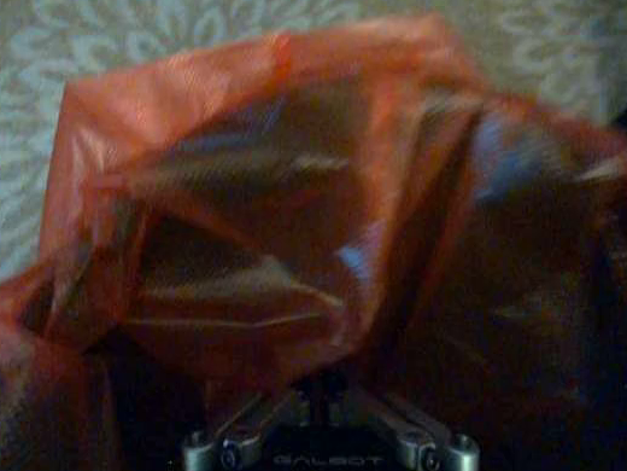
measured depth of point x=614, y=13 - 0.540 meters
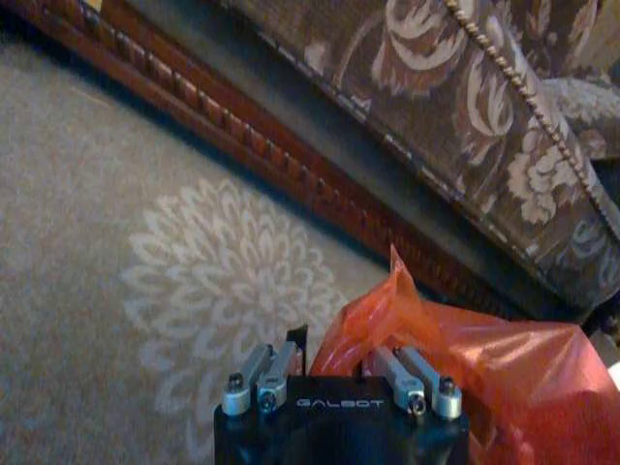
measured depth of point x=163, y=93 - 0.485 meters
